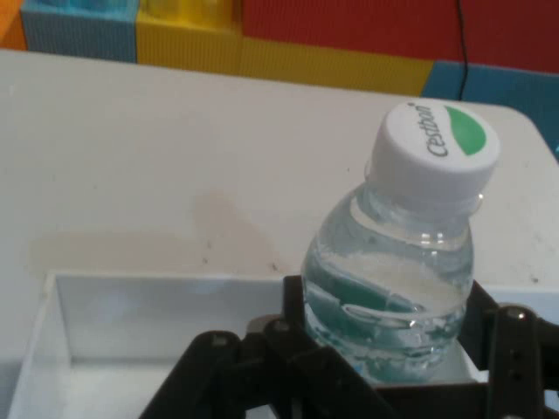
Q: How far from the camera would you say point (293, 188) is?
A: 42.6 cm.
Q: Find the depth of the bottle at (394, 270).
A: 15.2 cm.
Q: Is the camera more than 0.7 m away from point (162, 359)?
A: No.
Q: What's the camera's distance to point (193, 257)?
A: 35.9 cm.
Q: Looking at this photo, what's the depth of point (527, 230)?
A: 44.2 cm.
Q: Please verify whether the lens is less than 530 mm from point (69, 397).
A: Yes.
